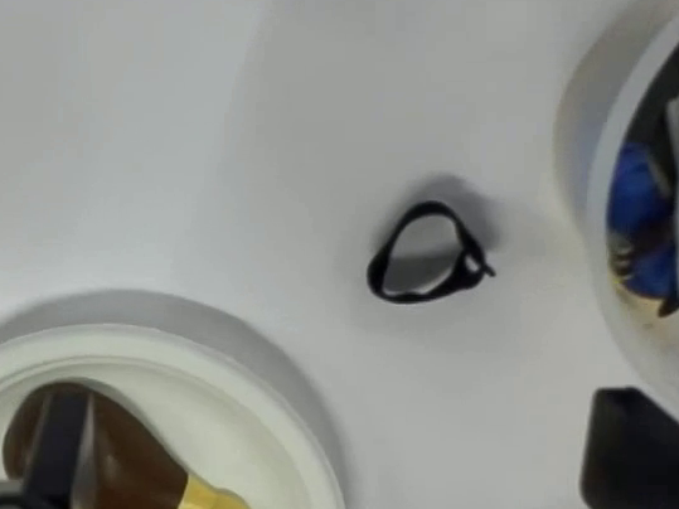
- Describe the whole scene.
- A black loop-shaped object lies on a white surface near the middle of the view. At the lower left is a round, pale dish holding a brown item with a yellow end, and at the right edge is part of a white round container with blue and dark things inside. Dark gripper parts show at the lower left and lower right.
- What distance is the container at (641, 218) from the camera at?
- 0.23 m
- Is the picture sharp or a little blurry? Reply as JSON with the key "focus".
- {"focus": "a little blurry"}
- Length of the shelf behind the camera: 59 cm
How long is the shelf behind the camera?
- The shelf behind the camera is 59 cm long.
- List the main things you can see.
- Black loop, pale round dish, brown and yellow item, white round container with blue and dark items, dark gripper parts
